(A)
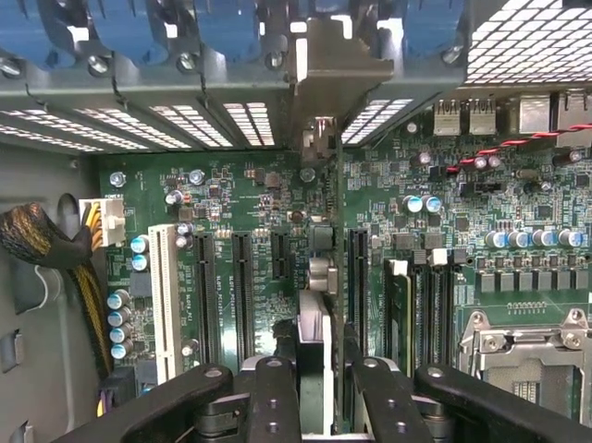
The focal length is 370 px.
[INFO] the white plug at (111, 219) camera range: 0.175 metres
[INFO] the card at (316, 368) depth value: 0.123 metres
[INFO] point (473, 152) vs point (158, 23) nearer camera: point (158, 23)
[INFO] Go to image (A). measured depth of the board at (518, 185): 0.196 metres
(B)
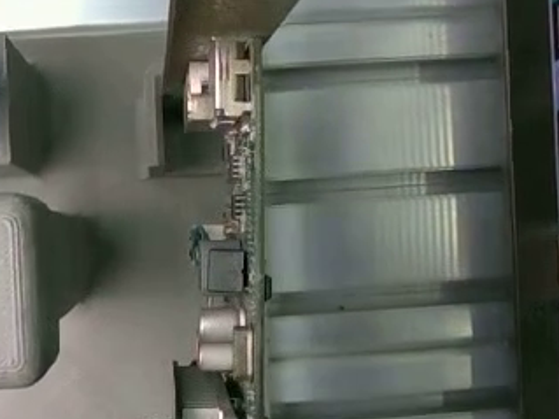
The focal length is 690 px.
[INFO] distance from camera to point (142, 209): 0.235 metres
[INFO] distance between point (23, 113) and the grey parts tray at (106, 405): 0.103 metres
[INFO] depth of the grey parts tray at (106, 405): 0.231 metres
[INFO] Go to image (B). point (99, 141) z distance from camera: 0.233 metres
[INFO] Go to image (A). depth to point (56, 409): 0.164 metres
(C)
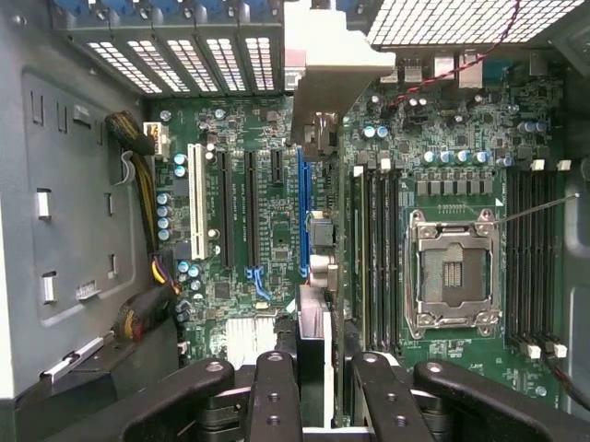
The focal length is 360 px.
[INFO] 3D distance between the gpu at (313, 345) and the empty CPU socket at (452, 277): 0.200 metres
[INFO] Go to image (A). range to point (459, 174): 0.194 metres
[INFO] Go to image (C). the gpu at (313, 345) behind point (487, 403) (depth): 0.037 metres
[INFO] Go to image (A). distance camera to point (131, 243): 0.186 metres
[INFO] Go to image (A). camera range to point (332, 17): 0.081 metres
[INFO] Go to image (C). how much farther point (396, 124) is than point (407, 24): 0.065 metres
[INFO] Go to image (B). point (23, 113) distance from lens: 0.206 metres
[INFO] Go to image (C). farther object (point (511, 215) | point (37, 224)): point (511, 215)
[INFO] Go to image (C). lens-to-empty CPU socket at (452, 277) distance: 0.286 metres
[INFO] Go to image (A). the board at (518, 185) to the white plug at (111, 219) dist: 0.212 metres
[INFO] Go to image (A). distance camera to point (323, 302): 0.142 metres
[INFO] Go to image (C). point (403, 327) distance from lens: 0.288 metres
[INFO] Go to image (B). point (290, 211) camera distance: 0.247 metres
